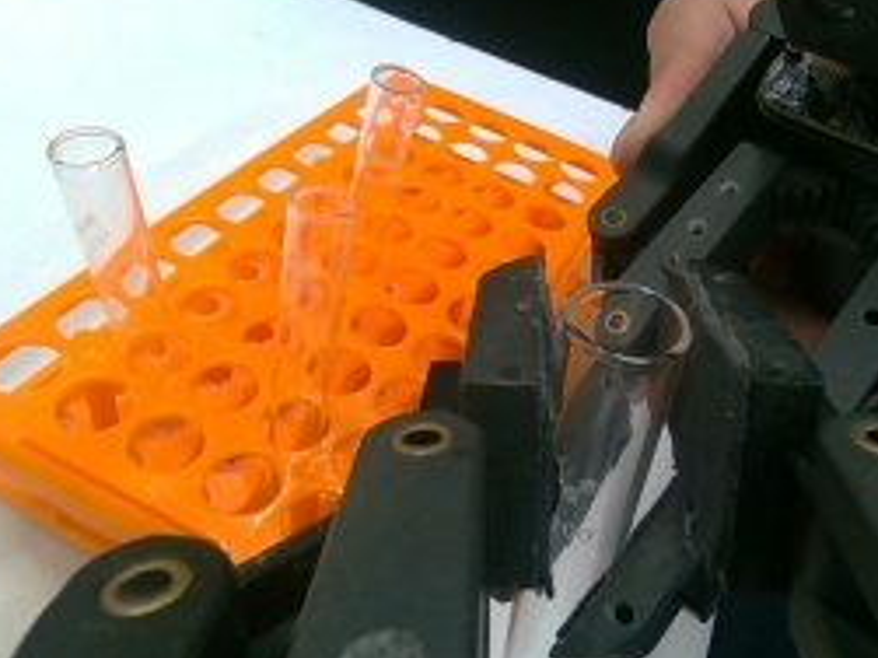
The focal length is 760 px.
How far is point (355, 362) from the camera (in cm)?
22.6
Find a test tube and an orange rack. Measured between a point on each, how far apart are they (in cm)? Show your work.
Test tube: at (89, 148), depth: about 16.1 cm
Orange rack: at (124, 449), depth: about 18.6 cm
Offset in the image plane: about 6.9 cm
Depth offset = 18.6 - 16.1 = 2.5 cm
Straight-line distance = sqrt(offset in the image plane^2 + depth offset^2) = sqrt(6.9^2 + 2.5^2) = 7.3 cm
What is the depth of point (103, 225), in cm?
17.1
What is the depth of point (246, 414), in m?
0.20
